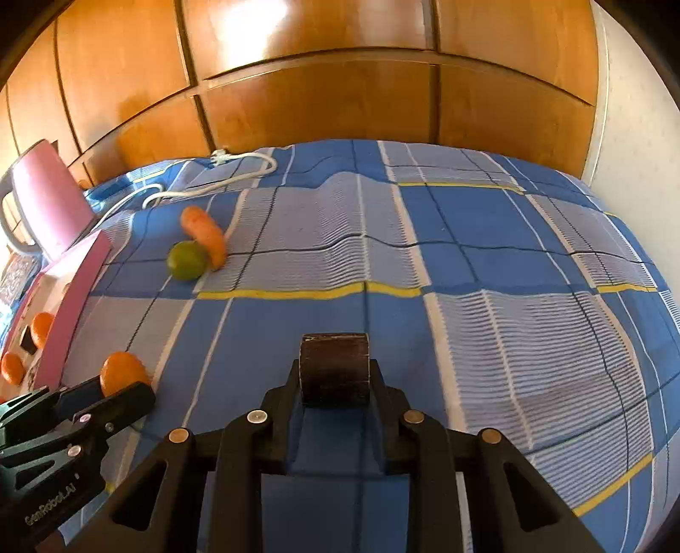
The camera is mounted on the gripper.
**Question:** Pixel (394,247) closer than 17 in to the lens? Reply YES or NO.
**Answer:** YES.

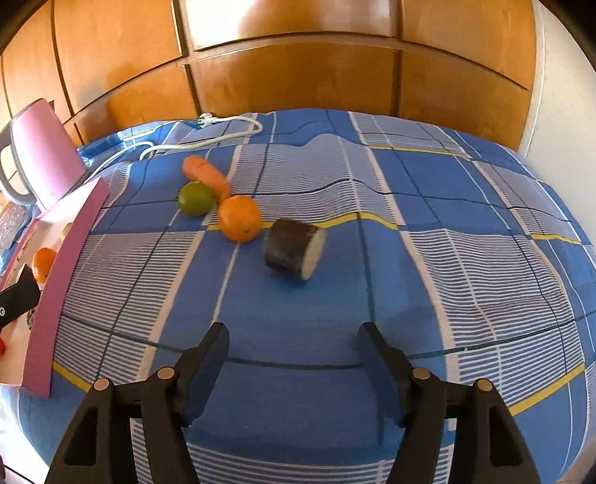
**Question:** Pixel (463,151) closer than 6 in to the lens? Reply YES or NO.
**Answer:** NO.

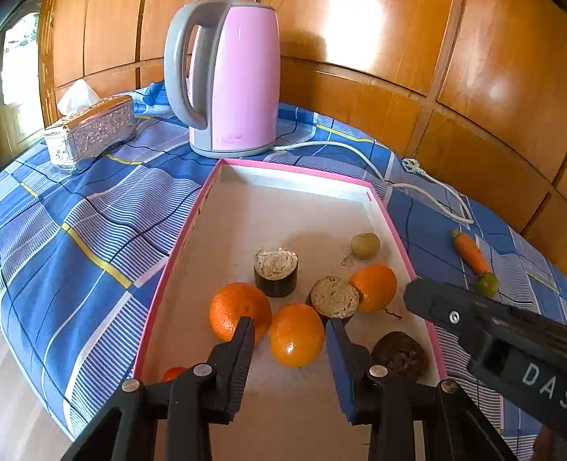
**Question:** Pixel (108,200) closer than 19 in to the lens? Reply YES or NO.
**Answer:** YES.

